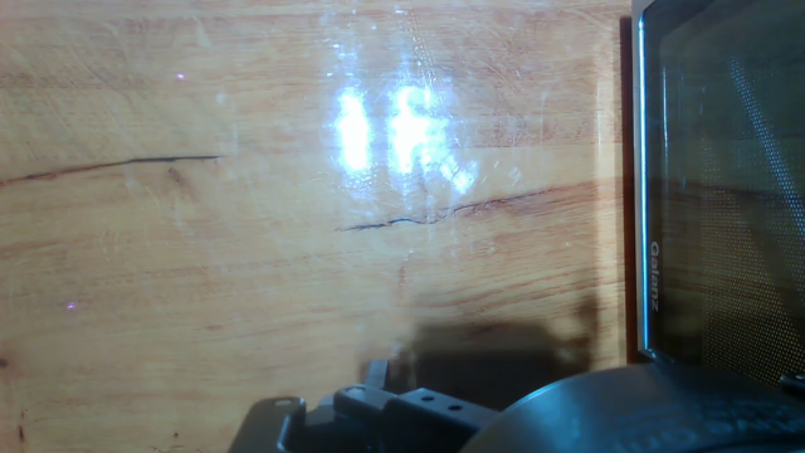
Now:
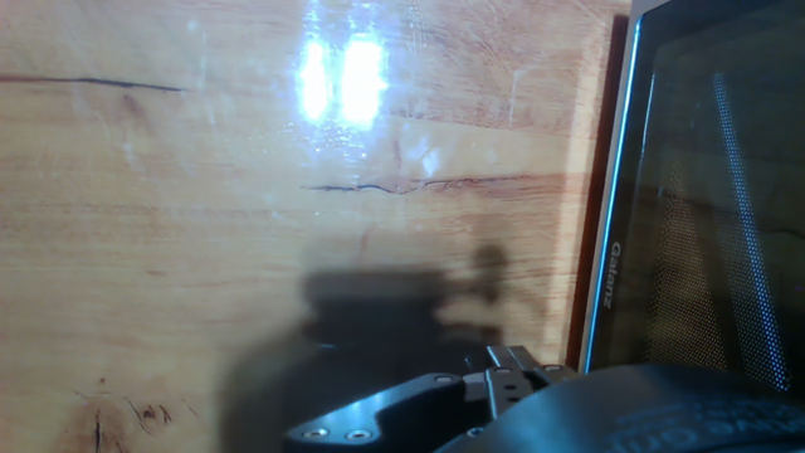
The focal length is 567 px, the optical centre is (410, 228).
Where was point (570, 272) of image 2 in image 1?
[617, 280]
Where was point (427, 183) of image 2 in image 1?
[455, 209]
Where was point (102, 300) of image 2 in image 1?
[168, 358]
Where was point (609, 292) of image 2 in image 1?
[655, 294]
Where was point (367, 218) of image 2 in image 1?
[402, 251]
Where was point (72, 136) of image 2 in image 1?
[129, 212]
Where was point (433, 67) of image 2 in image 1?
[445, 98]
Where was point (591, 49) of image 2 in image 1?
[601, 55]
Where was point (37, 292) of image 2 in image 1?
[111, 357]
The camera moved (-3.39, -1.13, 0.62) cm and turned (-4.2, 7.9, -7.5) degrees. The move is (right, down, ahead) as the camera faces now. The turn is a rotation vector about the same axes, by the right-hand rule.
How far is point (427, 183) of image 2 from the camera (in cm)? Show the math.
Same point in image 1: (455, 209)
Lens distortion: small
With the camera's turn undone = (455, 209) rotated by (4.2, -7.9, 7.5) degrees = (382, 168)
Shift in x = 382 - 427 = -45 px
Pixels from centre = 382 - 410 = -28 px
Depth = (focal length * move right - pixels from centre * move ahead) / shift = (567 * (-3.39) - (-28) * 0.62) / (-45) = (-1922.13 - (-17.36)) / (-45) = -1904.77 / (-45) = 42.3 cm
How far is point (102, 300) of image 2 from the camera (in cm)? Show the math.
Same point in image 1: (168, 358)
Lens distortion: small
With the camera's turn undone = (168, 358) rotated by (4.2, -7.9, 7.5) degrees = (60, 283)
Shift in x = 60 - 102 = -42 px
Pixels from centre = 60 - 410 = -350 px
Depth = (focal length * move right - pixels from centre * move ahead) / shift = (567 * (-3.39) - (-350) * 0.62) / (-42) = (-1922.13 - (-217)) / (-42) = -1705.13 / (-42) = 40.6 cm
